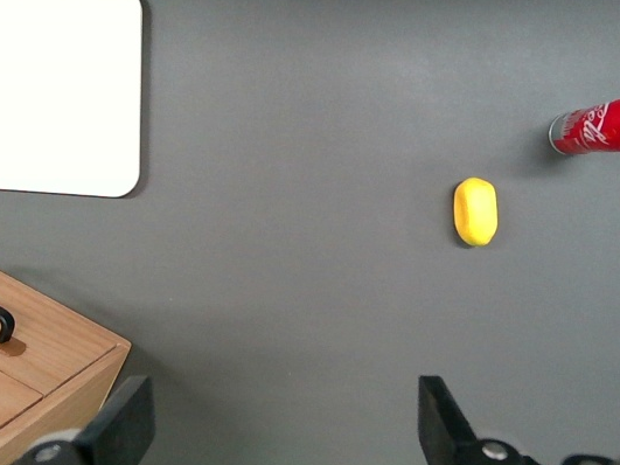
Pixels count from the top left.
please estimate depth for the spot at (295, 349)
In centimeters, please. It's 59.7 centimeters away.
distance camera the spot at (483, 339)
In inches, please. Depth: 22.9 inches.
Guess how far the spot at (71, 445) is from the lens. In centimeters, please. About 10.2 centimeters from the camera.
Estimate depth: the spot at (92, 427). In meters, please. I'd say 0.110 meters.
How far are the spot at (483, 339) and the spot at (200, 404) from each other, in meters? Roughly 0.390 meters.
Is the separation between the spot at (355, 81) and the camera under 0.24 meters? No.
